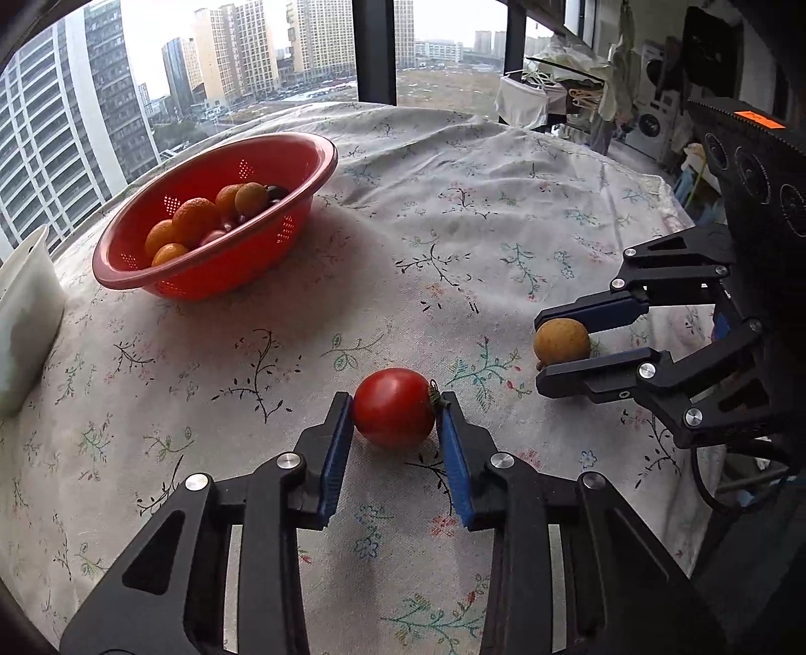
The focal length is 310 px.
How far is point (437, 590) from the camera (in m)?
0.10
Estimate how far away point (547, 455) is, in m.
0.13
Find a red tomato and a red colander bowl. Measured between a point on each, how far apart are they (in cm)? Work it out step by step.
Red tomato: at (393, 412), depth ≈ 11.5 cm
Red colander bowl: at (297, 162), depth ≈ 25.0 cm
Offset in the image plane ≈ 20.3 cm
Depth offset = 25.0 − 11.5 = 13.5 cm
Straight-line distance = √(offset in the image plane² + depth offset²) = √(20.3² + 13.5²) = 24.4 cm
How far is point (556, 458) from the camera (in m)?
0.13
